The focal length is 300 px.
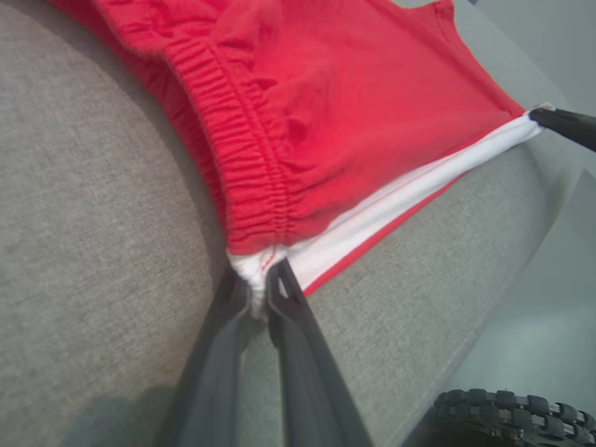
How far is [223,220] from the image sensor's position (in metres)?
0.108

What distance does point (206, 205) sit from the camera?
10.9 centimetres

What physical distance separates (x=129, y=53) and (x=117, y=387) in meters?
0.118

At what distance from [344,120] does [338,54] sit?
0.051m

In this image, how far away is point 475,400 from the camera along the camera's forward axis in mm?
402

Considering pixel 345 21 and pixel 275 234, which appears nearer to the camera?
pixel 275 234

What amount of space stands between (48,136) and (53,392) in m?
0.078

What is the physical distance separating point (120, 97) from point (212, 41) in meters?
0.040

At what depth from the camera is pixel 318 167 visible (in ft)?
0.395

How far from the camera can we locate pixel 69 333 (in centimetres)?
7.4

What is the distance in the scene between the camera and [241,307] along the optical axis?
3.07 inches

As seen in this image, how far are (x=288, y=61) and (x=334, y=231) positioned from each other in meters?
0.086

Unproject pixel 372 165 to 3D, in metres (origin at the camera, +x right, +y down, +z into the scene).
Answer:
(0.034, -0.027, 0.147)

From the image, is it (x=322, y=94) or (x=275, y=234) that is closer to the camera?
(x=275, y=234)

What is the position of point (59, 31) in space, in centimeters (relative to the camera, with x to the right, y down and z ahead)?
(-9.4, -7.7, 11.1)

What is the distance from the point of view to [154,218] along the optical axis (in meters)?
0.097

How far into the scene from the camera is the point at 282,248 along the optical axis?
10.6 centimetres

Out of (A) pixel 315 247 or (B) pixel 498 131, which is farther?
(B) pixel 498 131

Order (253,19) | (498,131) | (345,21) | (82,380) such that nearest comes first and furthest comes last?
(82,380), (253,19), (345,21), (498,131)

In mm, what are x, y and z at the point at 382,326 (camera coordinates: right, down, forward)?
(36, 44, 134)

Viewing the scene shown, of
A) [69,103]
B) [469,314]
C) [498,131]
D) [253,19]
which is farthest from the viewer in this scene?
[498,131]

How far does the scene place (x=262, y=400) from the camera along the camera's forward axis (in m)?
0.096

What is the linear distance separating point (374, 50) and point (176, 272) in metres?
0.188
